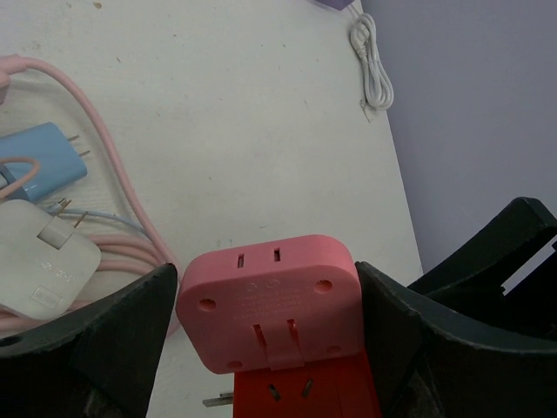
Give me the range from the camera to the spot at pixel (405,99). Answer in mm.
704 millimetres
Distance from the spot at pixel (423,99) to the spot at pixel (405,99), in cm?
3.8 centimetres
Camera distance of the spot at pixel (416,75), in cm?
68.4 centimetres
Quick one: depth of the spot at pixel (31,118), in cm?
23.7 centimetres
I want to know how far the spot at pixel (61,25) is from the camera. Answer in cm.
26.2 centimetres
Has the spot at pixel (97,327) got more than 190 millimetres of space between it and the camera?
no
